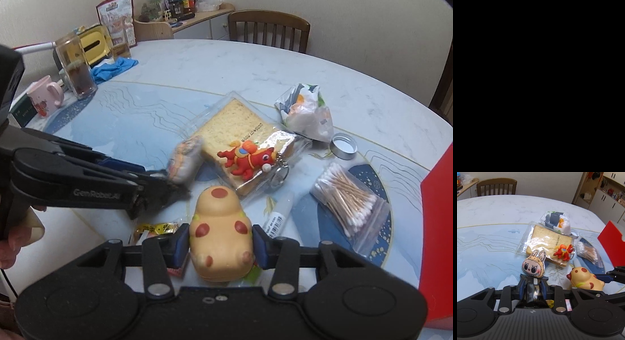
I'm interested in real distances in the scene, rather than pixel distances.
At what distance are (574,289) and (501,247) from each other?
0.20m

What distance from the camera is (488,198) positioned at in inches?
15.52

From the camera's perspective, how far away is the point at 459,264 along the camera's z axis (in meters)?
0.17

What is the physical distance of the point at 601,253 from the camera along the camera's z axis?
1.058 feet

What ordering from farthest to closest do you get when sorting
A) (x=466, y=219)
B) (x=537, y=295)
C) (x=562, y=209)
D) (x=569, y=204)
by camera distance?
1. (x=569, y=204)
2. (x=562, y=209)
3. (x=466, y=219)
4. (x=537, y=295)

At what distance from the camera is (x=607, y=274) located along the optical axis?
15.2 centimetres

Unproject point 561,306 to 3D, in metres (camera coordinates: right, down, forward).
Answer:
(0.016, 0.038, 0.064)

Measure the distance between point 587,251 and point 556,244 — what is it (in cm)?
11.4

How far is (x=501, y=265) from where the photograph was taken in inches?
7.87

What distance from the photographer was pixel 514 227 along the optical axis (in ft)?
0.94

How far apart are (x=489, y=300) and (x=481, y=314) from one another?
0.081 ft

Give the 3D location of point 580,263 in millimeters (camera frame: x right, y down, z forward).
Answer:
(113, 21, 260)

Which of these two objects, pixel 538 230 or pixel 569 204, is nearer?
pixel 538 230

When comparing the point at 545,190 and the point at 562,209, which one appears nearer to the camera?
the point at 562,209

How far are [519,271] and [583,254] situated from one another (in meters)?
0.19

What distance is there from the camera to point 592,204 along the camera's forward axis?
205.2 centimetres

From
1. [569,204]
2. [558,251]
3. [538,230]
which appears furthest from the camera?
[569,204]

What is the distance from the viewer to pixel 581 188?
7.456ft

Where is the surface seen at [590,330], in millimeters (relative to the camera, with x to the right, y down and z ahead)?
(29, 40, 36)

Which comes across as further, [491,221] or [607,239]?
[607,239]

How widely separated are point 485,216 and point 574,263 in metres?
0.34

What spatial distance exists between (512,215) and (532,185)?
92.8cm

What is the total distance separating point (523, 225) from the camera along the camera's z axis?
0.30 metres
